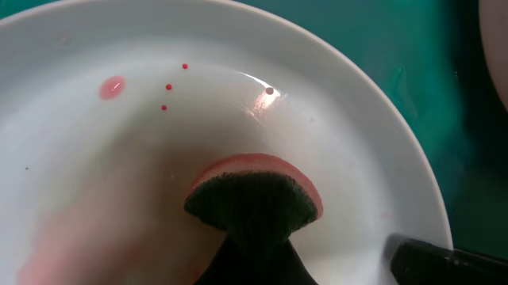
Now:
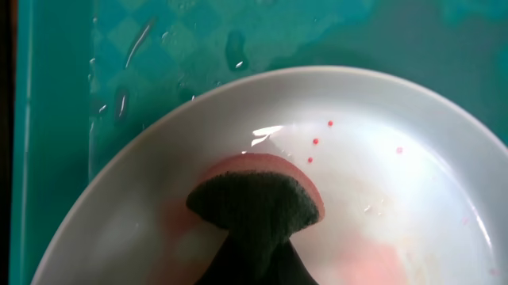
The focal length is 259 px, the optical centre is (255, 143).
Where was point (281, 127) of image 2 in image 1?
[114, 71]
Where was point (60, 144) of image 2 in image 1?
out of view
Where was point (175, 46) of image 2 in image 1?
out of view
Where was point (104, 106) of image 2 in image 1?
out of view
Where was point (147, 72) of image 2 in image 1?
out of view
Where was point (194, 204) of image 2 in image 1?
on the gripper
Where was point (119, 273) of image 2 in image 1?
out of view
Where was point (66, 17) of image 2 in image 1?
out of view
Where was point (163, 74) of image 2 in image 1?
out of view
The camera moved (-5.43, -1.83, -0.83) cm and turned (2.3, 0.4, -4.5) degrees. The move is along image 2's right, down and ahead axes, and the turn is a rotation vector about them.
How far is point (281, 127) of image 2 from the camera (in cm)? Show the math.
Match in image 1: (114, 71)
Lens distortion: small
Corrected for the turn = (114, 71) rotated by (-2.3, -0.4, 4.5) degrees = (119, 71)
Disparity in x = 119 - 281 = -162 px
Pixels from centre = 119 - 255 = -136 px
Depth = (focal length × move right - pixels from centre × move ahead) / disparity = (259 × (-5.43) - (-136) × (-0.83)) / (-162) = (-1406.37 - 112.88) / (-162) = -1519.25 / (-162) = 9.4 cm
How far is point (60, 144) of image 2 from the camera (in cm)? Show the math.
Match in image 1: out of view, so can't triangulate
Depth ≈ 8.2 cm
